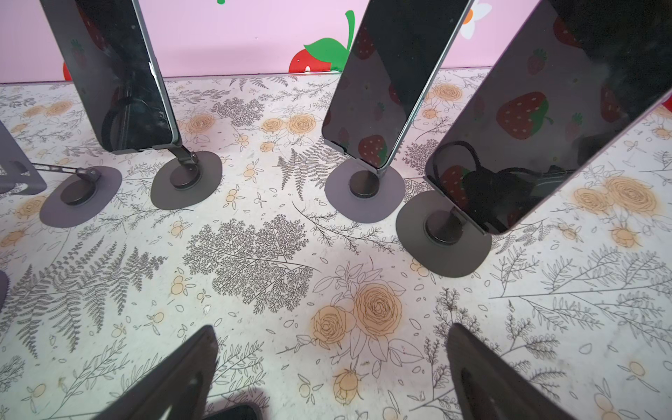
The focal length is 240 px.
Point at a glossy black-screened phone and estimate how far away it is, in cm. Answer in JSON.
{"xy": [99, 29], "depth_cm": 19.1}
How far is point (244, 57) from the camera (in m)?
0.414
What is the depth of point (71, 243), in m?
0.246
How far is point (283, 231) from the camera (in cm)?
23.8
